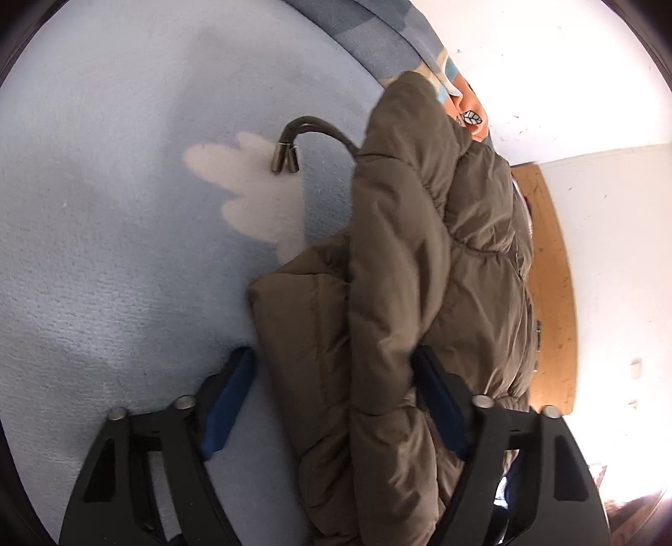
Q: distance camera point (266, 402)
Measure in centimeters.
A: Roughly 10.5 cm
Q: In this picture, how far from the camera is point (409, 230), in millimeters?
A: Roughly 94 mm
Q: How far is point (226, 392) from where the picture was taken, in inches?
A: Roughly 3.0 in
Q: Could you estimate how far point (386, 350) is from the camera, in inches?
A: Roughly 3.5 in
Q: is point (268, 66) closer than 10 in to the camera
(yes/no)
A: Yes
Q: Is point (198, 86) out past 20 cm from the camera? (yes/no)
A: No
